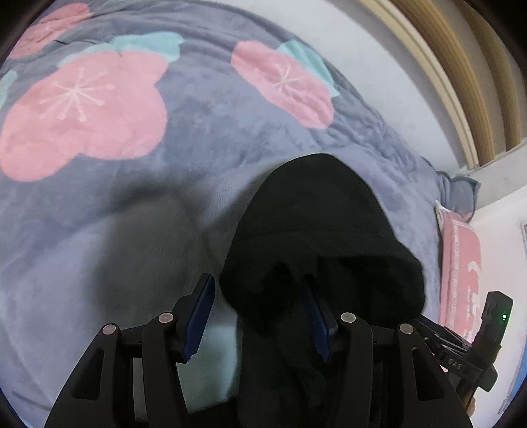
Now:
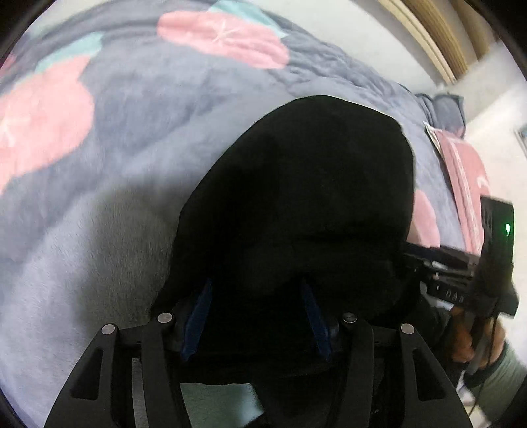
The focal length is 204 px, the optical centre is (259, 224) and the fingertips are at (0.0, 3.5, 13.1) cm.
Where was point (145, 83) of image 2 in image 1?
[213, 118]
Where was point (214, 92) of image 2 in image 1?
[265, 145]
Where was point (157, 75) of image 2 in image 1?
[225, 115]
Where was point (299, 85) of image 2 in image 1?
[333, 149]
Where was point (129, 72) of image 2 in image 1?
[203, 101]
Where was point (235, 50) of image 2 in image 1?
[290, 100]
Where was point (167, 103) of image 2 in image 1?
[227, 144]
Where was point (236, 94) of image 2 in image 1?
[281, 151]
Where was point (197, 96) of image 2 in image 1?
[251, 145]
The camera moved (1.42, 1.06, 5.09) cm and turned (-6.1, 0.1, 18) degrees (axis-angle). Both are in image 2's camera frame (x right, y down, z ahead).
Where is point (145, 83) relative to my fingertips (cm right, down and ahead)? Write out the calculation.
Same point in image 1: (213, 118)
Lens distortion: too large to triangulate
Depth by eye ≈ 11.9 cm
Right of the camera ≈ -9.5 cm
Down from the camera ≈ -11.7 cm
Offset = (right, down, depth) - fingertips = (-9.5, -11.7, 11.9) - (0.0, 3.5, 13.1) = (-9.5, -15.2, -1.2) cm
Would closing now pinch that exact spot? no
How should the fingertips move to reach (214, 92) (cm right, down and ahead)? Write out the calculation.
Same point in image 1: (265, 145)
Lens distortion: too large to triangulate
Depth by eye ≈ 15.1 cm
Right of the camera ≈ -4.1 cm
Down from the camera ≈ -11.8 cm
Offset = (right, down, depth) - fingertips = (-4.1, -11.8, 15.1) - (0.0, 3.5, 13.1) = (-4.1, -15.3, 2.0) cm
Would closing now pinch that exact spot? no
